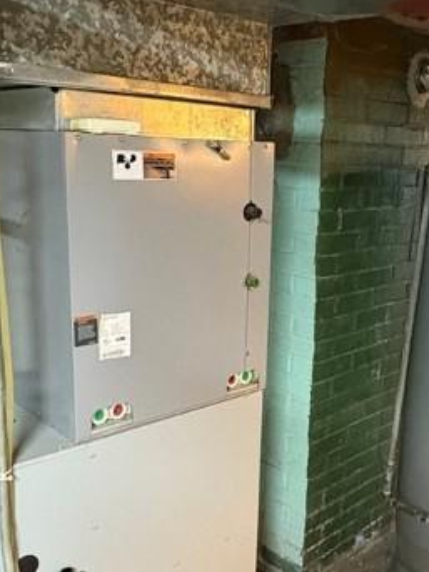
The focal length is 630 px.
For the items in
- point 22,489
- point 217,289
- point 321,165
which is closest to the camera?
point 22,489

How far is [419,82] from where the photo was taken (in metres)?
2.26

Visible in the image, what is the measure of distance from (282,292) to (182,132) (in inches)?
34.2

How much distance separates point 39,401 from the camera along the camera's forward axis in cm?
152

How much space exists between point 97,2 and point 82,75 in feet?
0.55

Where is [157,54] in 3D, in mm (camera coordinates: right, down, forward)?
(-121, -516, 1473)

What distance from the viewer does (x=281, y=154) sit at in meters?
2.11

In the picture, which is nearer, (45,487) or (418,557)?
(45,487)

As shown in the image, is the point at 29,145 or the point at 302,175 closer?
the point at 29,145

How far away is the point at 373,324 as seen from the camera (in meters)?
2.34

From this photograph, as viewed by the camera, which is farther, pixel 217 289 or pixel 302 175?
pixel 302 175

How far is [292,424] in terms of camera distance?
2.24 m

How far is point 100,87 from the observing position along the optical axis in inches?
53.6

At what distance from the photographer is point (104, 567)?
1511 millimetres

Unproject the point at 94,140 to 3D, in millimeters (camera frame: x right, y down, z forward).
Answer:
(-239, -291, 1332)

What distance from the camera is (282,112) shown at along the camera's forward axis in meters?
2.10

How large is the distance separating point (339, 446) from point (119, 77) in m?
1.54

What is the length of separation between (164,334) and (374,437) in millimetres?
1320

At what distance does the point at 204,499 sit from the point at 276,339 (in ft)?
2.38

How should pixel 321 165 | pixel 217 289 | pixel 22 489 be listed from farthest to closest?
pixel 321 165
pixel 217 289
pixel 22 489

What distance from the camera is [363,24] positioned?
2054 millimetres

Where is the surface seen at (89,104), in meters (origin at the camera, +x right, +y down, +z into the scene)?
(-0.25, -0.36, 1.33)

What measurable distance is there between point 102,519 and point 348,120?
4.70 ft
